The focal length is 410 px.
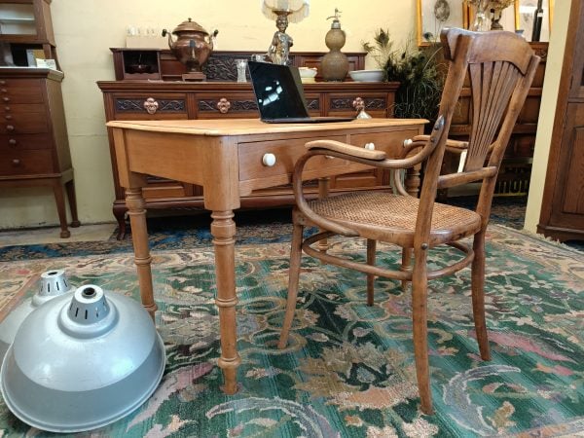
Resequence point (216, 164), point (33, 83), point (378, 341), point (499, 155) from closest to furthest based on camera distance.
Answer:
point (216, 164) < point (499, 155) < point (378, 341) < point (33, 83)

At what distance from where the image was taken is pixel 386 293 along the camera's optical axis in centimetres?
191

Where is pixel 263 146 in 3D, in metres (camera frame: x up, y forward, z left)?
(0.20, 1.15, 0.08)

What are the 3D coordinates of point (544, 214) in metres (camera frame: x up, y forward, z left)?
(0.03, 2.63, -1.60)

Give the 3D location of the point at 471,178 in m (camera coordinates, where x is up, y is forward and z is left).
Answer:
(0.12, 1.18, -0.51)

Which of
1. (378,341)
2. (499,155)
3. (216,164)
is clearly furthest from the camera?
(378,341)

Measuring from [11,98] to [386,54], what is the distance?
2719 mm

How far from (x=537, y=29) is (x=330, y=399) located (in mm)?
3579

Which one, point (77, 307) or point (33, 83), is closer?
point (77, 307)

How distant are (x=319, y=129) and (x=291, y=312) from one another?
0.63 metres

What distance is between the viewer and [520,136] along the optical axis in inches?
141

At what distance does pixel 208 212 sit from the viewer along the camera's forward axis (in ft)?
10.8

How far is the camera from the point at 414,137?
5.53 feet

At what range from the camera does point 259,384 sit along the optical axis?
50.1 inches

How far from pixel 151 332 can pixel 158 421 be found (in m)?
0.25

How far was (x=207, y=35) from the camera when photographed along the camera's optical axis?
2811 mm

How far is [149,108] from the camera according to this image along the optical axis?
2572mm

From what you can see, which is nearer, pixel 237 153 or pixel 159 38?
pixel 237 153

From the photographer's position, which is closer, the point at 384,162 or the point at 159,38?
the point at 384,162

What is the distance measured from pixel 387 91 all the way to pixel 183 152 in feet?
7.16

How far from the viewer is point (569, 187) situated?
2.50 metres

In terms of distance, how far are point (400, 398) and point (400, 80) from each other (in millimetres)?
2476

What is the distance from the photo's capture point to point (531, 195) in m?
2.78
